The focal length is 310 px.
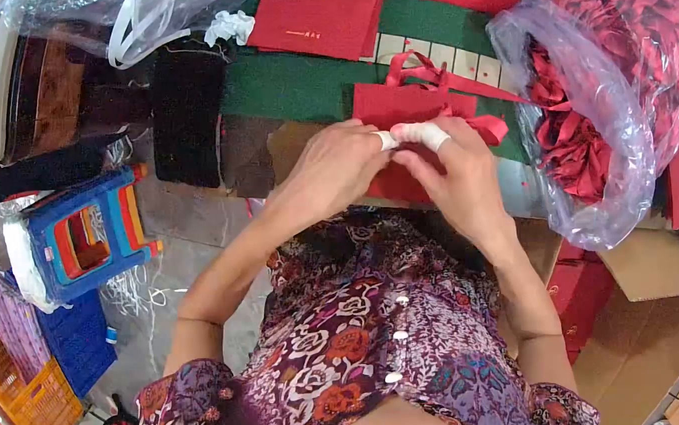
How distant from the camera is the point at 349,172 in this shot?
0.887 ft

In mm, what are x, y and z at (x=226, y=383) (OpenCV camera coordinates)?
(-107, 153, 237)

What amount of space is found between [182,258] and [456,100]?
1.122 m

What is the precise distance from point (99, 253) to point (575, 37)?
4.846ft

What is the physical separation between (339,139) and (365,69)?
0.439 feet

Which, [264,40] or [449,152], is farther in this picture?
[264,40]

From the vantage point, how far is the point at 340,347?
0.763 feet

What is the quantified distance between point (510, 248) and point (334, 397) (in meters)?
0.217

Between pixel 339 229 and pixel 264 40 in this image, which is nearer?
pixel 264 40

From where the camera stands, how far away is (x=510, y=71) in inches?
12.07

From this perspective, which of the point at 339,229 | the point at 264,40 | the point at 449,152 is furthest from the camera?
the point at 339,229

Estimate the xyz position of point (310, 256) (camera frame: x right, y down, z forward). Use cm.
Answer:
(-4.6, 6.9, 48.2)

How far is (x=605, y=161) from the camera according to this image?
272 mm

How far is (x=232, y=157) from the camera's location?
40.0 cm

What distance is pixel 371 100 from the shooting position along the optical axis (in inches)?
12.85

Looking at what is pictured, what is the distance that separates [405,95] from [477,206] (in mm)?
151

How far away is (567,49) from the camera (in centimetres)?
21.1

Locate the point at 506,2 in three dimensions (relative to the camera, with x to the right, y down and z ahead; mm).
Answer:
(184, -247, 256)

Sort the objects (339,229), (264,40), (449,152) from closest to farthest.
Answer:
(449,152) < (264,40) < (339,229)

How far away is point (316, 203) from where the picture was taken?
0.891 feet

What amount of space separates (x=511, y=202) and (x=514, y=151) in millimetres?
68

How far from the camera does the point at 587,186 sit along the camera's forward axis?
0.294m
